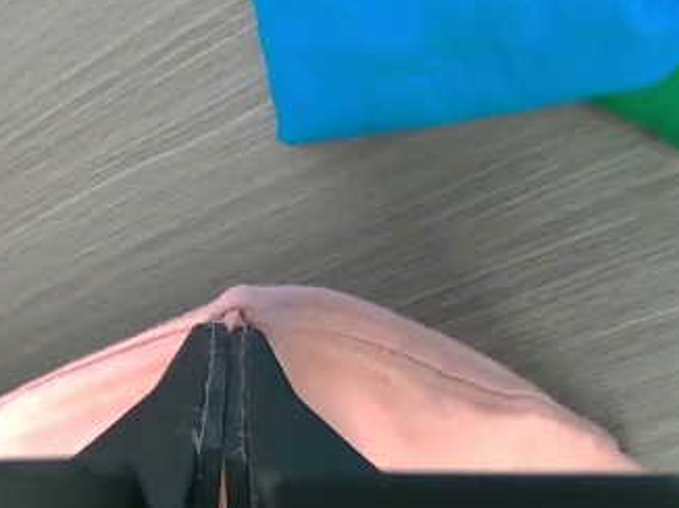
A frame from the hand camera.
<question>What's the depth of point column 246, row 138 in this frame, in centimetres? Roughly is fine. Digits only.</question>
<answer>33</answer>
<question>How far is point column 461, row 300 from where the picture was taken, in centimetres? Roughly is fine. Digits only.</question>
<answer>30</answer>
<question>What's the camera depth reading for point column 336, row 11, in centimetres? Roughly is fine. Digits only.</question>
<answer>25</answer>
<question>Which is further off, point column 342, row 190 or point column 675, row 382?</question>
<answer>point column 342, row 190</answer>
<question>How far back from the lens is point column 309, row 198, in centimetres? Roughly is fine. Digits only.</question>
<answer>32</answer>
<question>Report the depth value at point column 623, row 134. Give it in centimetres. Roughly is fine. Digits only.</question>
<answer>28</answer>
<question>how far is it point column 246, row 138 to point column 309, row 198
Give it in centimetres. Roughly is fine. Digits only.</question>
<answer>4</answer>
